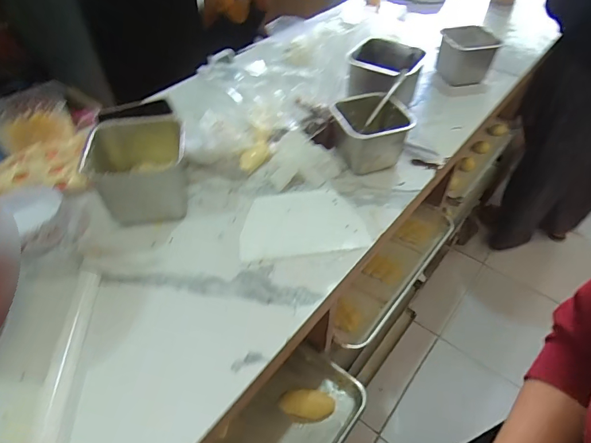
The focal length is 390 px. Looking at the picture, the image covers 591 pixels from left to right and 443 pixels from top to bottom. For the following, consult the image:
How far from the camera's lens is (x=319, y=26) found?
1005 mm

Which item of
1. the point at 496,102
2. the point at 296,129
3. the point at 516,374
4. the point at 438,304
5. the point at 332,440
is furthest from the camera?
the point at 438,304

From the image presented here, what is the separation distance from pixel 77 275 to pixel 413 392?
1081mm

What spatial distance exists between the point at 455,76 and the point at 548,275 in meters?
1.046

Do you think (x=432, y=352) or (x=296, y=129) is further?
(x=432, y=352)

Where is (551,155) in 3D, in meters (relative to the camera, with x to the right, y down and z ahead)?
(0.923, -0.239, 1.404)

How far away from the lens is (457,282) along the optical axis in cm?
159.2

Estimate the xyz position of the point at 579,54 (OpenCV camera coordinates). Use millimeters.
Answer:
(806, -475, 1104)

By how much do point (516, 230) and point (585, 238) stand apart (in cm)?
27.5

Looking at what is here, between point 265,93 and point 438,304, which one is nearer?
point 265,93

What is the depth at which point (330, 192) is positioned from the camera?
639mm

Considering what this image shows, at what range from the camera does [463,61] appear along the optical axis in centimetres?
91.5

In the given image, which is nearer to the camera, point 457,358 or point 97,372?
point 97,372

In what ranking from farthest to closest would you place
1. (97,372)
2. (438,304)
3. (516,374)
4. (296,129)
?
(438,304)
(516,374)
(296,129)
(97,372)

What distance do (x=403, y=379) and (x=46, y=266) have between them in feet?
3.580

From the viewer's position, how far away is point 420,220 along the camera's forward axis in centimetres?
90.0

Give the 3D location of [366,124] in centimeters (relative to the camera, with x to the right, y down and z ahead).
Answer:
(13.1, -17.8, 71.1)

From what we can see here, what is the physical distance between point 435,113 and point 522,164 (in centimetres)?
84.7

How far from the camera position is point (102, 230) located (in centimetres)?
58.9

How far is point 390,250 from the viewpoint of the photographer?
0.826 m

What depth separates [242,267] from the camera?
548 millimetres

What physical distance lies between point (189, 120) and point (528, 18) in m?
1.018

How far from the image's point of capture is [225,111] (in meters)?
0.764
